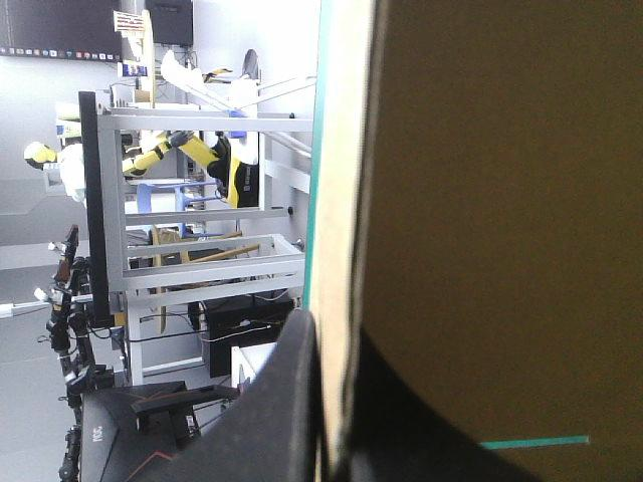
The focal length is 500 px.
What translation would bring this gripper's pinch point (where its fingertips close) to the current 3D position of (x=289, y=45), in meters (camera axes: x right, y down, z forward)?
(-0.153, -0.963, 2.599)

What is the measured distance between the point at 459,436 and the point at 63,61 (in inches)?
202.82

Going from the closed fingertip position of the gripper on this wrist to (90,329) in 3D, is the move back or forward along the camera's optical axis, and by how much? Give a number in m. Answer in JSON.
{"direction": "forward", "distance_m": 1.792}

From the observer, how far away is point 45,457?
294.8cm

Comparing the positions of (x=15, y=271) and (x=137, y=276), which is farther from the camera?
(x=15, y=271)

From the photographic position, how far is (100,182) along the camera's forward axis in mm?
1577

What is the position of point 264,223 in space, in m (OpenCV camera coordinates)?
(-0.358, 0.049, 3.359)

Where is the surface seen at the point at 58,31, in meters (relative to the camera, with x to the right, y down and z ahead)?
(-2.247, -1.607, 4.363)

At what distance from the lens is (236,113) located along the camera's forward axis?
2.321 metres

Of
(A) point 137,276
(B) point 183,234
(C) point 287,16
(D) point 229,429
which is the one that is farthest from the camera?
(B) point 183,234

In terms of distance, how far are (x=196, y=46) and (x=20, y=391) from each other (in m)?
3.042

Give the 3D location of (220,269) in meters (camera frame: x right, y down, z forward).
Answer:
(-0.369, 0.204, 1.891)

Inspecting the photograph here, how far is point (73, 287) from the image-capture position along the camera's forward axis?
1884 millimetres

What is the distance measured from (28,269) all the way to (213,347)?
293.1 centimetres

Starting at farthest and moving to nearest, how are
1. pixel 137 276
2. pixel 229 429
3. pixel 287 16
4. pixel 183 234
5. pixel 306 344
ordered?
pixel 183 234 > pixel 287 16 > pixel 137 276 > pixel 306 344 > pixel 229 429

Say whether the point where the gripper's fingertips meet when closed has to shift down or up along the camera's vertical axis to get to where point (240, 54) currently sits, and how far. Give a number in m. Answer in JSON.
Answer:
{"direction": "up", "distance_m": 1.153}

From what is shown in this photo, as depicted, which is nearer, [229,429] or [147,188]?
[229,429]

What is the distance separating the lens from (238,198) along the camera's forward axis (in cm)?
346.6

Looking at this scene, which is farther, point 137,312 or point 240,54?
point 240,54

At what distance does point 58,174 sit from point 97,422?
5.336ft

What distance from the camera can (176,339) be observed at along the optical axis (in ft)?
7.618

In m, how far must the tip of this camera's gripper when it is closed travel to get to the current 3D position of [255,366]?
1.696

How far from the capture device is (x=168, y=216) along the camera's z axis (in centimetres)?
287.2

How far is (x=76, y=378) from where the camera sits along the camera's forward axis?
1.893 metres

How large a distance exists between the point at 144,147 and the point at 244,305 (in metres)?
1.521

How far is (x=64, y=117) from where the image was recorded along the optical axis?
2782 millimetres

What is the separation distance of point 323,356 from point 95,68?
509.4 centimetres
